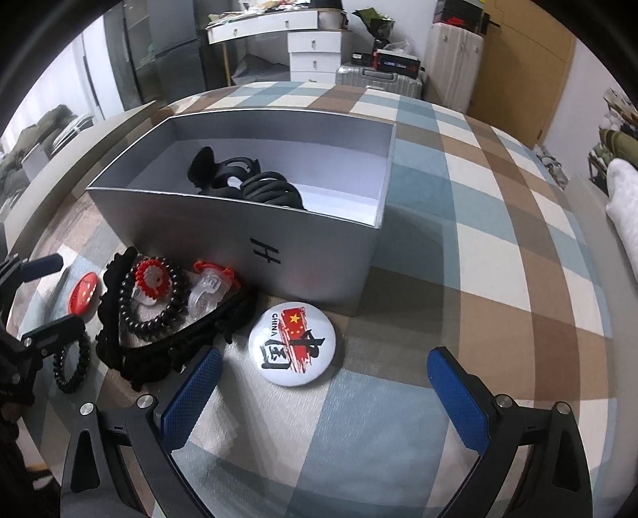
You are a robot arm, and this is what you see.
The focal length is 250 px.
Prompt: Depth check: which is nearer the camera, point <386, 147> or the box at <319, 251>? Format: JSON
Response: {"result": "box at <319, 251>"}

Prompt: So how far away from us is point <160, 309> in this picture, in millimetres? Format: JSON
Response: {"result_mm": 122}

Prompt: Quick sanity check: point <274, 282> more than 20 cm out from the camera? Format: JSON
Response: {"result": false}

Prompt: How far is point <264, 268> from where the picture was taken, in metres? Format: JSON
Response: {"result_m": 0.109}

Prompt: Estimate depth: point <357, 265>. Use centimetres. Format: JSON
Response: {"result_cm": 9.0}

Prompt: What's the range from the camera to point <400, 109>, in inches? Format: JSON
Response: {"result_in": 12.1}

